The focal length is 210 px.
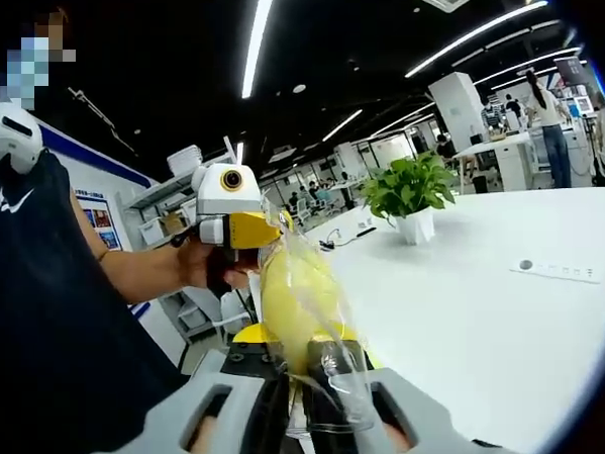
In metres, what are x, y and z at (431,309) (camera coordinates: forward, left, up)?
(0.389, -0.291, -0.186)

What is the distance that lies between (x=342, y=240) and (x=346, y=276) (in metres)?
0.445

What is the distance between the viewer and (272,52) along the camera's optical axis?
1974 millimetres

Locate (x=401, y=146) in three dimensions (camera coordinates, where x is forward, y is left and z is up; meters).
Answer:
(5.326, -2.845, 2.304)

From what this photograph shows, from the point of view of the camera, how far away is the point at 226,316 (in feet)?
4.030

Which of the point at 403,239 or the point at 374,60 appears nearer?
the point at 403,239

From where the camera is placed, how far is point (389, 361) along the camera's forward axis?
32.0 centimetres

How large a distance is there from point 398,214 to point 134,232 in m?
2.772

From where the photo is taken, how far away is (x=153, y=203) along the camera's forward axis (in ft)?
7.934

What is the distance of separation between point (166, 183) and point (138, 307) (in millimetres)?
1398

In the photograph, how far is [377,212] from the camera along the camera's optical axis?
2.574ft

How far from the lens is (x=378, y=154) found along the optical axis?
5601mm

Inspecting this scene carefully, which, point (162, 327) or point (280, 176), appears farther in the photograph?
point (280, 176)

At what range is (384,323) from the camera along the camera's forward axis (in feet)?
1.423

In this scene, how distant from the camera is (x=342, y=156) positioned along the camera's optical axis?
583.0 cm

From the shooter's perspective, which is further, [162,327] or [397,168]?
[162,327]

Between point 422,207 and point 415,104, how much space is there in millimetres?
5893

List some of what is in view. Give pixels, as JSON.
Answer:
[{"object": "person", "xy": [33, 320]}]
